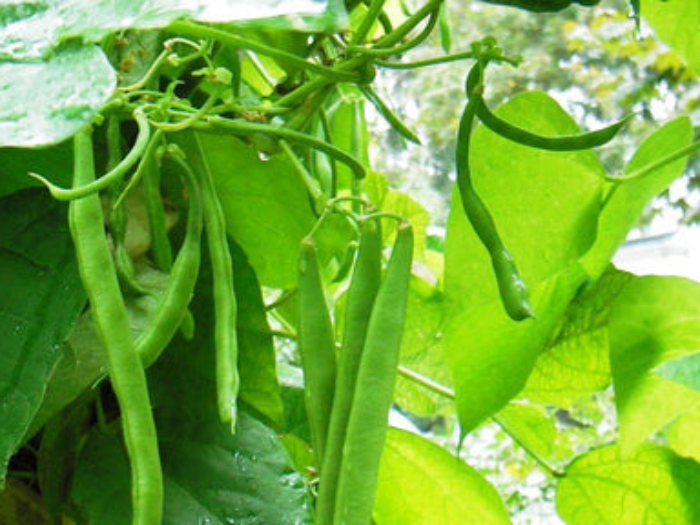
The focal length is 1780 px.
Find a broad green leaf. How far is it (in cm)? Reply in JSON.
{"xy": [538, 247], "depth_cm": 64.4}
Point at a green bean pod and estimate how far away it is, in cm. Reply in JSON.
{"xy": [361, 516], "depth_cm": 49.4}
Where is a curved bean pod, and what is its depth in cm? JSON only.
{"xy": [126, 398], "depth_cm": 49.6}
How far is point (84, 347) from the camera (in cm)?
56.0
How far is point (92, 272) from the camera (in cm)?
49.7
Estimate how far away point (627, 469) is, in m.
0.720
